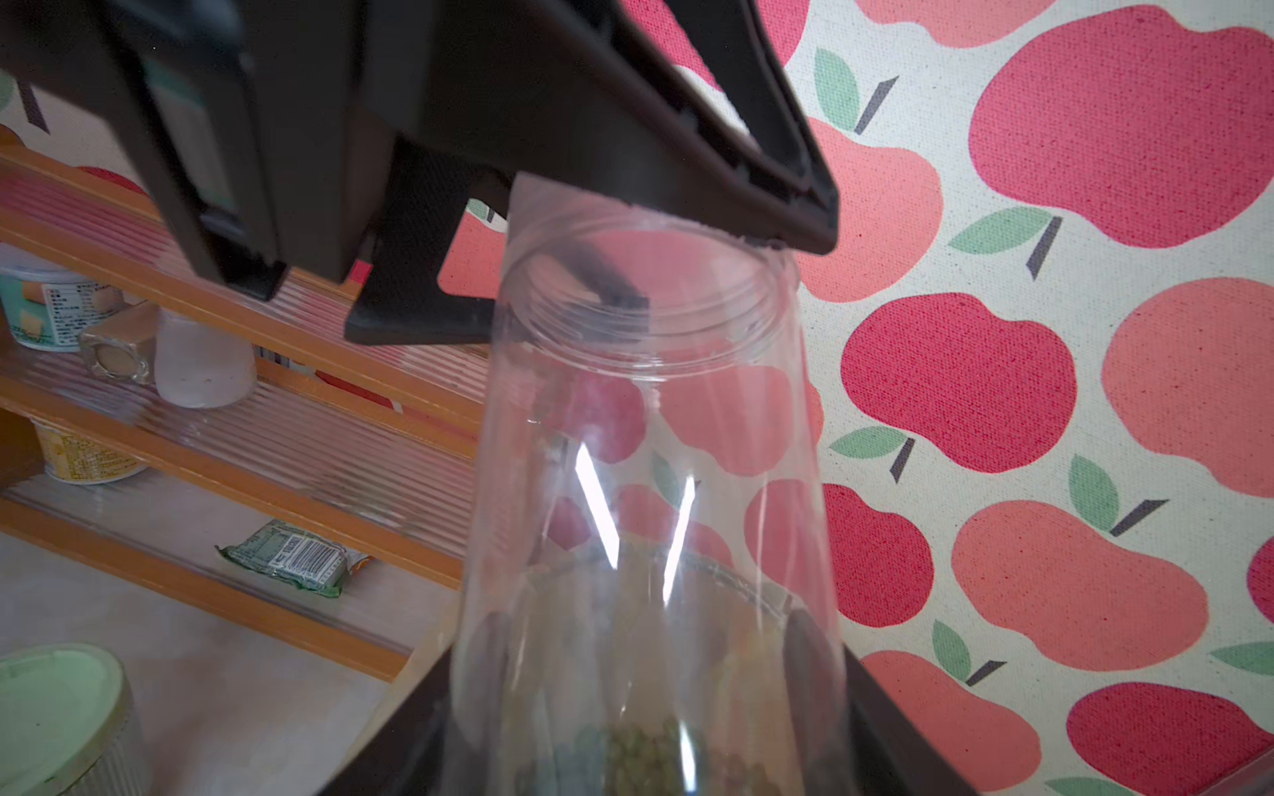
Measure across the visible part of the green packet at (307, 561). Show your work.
Actual span ~ 10.5 cm
Edges: (248, 538), (346, 577)
Span in pixels = sqrt((346 - 248)**2 + (577 - 538)**2) = 105 px
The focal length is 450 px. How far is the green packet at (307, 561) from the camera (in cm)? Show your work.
Distance = focal length * actual span / span in pixels = 450 * 10.5 / 105 = 45.0 cm
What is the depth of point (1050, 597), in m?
0.432
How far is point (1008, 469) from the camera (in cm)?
42.0
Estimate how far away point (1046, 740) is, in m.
0.464
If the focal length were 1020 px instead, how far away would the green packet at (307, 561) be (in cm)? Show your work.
Distance = focal length * actual span / span in pixels = 1020 * 10.5 / 105 = 102.0 cm
